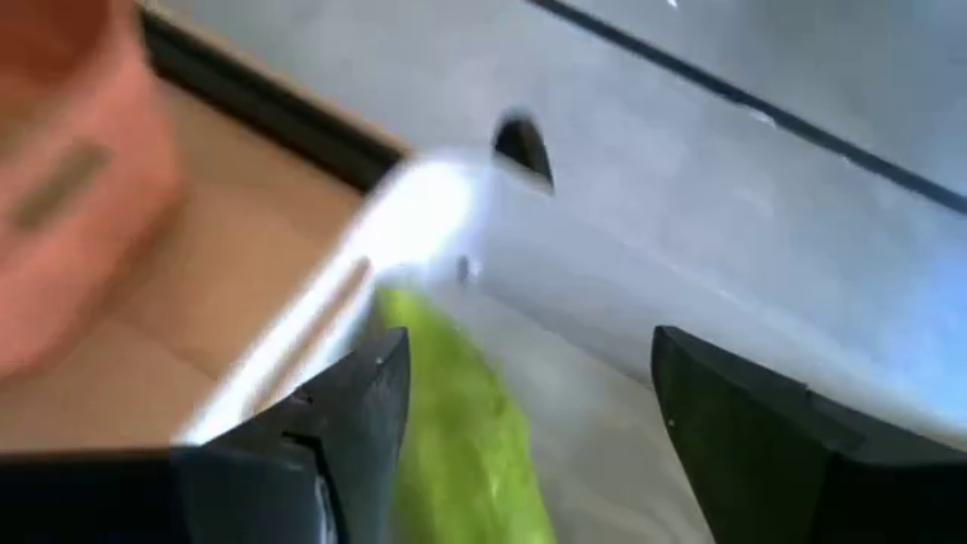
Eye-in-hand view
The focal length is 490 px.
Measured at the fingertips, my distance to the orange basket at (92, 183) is 5.9 in.
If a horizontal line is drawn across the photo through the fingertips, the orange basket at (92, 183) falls above it.
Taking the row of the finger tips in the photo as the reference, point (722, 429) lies below it.
